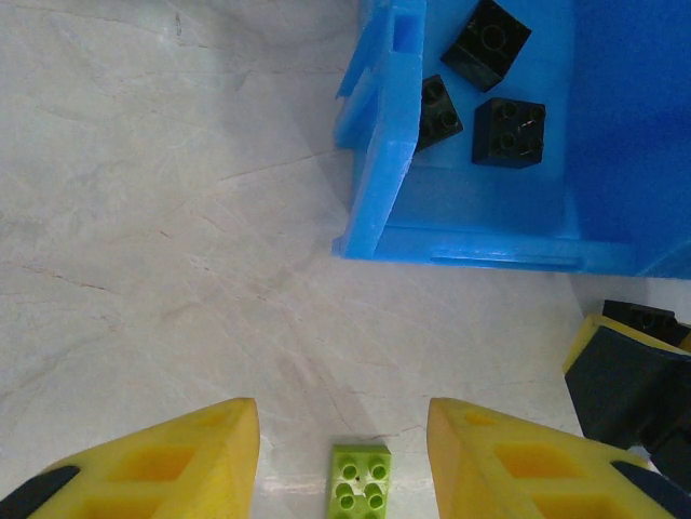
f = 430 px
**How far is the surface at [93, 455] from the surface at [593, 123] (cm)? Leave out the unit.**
26.5

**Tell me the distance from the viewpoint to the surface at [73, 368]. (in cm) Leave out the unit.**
21.1

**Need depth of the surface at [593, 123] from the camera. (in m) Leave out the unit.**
0.231

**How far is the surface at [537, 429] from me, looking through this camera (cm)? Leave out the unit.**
7.3

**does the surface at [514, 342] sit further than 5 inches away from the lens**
Yep.

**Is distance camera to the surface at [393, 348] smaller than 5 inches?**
Nope.

